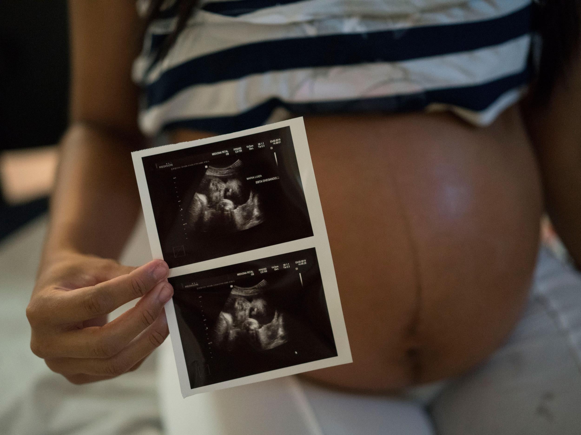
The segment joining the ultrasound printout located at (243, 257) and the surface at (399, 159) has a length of 18.1 cm.
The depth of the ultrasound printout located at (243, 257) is 35.0 cm.
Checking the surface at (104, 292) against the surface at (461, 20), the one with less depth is the surface at (104, 292).
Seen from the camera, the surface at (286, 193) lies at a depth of 35.0 cm.
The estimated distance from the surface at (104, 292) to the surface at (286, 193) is 12.6 cm.
